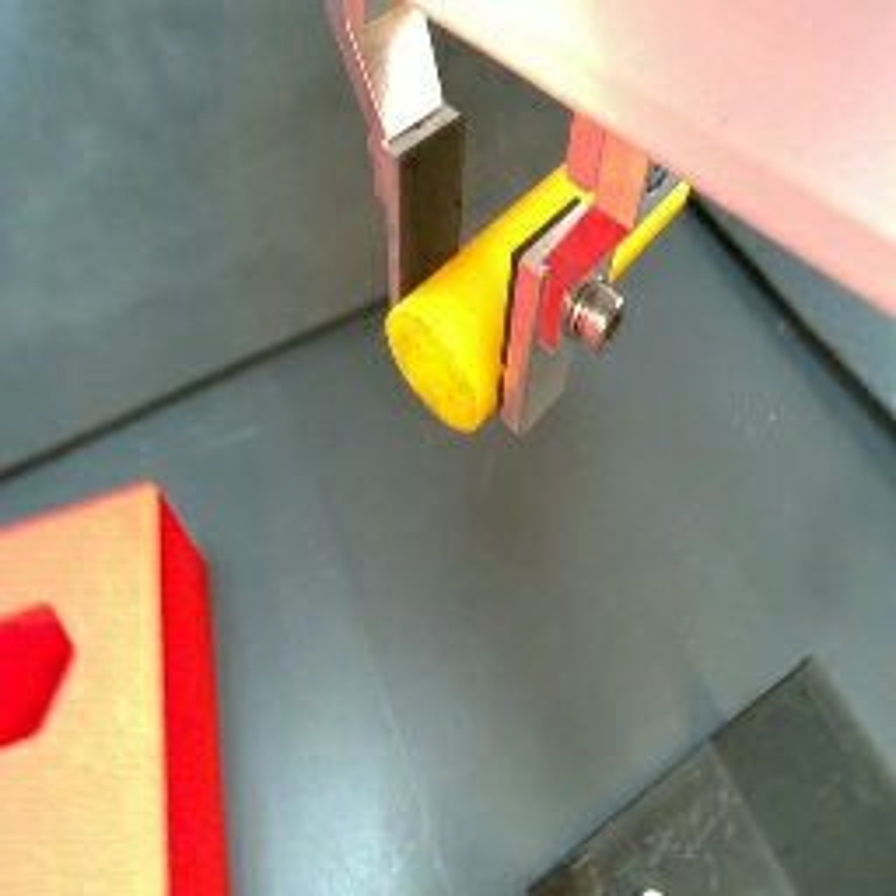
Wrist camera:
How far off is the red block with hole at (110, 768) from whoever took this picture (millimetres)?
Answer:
Approximately 153 mm.
